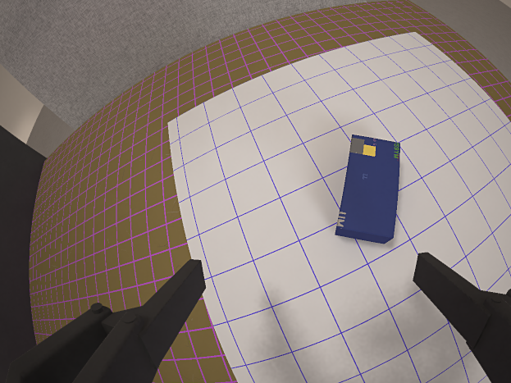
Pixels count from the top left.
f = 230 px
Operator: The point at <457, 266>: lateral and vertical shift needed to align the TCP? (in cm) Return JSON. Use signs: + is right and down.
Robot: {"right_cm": 12.4, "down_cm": 2.8}
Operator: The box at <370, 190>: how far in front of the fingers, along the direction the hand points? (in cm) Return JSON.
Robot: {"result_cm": 5.7}
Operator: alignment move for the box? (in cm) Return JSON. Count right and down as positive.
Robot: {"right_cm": 4.4, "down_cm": -3.1}
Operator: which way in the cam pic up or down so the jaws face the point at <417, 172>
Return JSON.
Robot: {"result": "up"}
